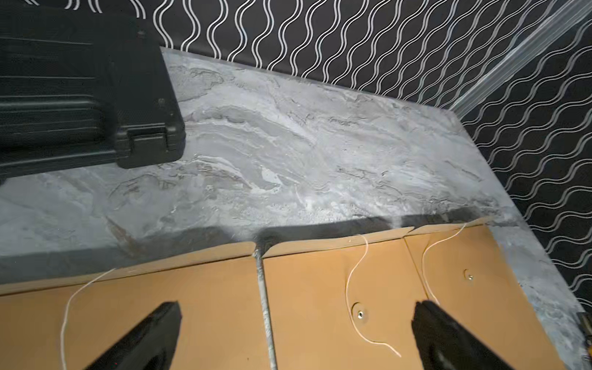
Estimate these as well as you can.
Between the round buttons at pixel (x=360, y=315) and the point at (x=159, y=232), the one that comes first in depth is the point at (x=159, y=232).
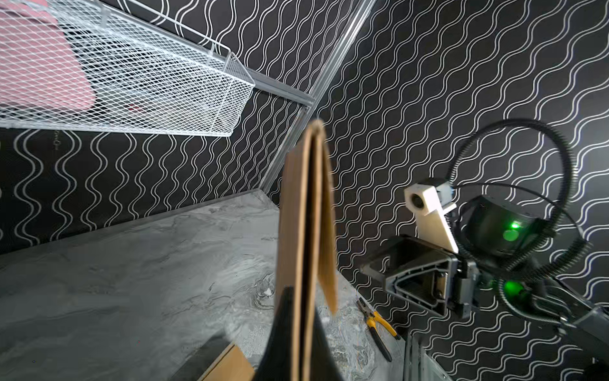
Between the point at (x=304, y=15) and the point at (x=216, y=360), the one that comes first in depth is the point at (x=216, y=360).
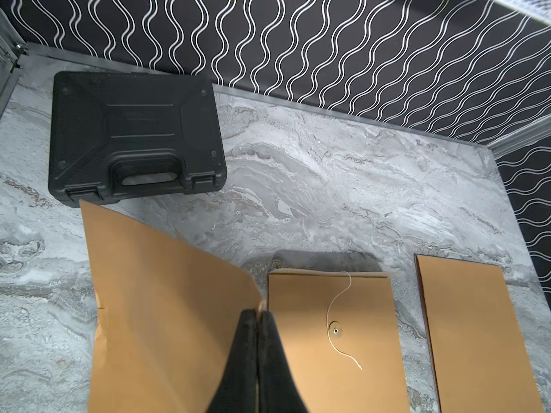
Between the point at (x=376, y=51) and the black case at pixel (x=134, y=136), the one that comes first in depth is the black case at pixel (x=134, y=136).
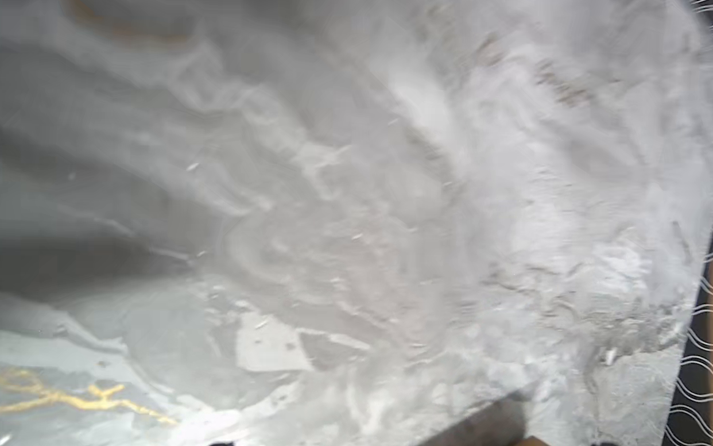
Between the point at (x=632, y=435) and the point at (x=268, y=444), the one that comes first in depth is the point at (x=268, y=444).
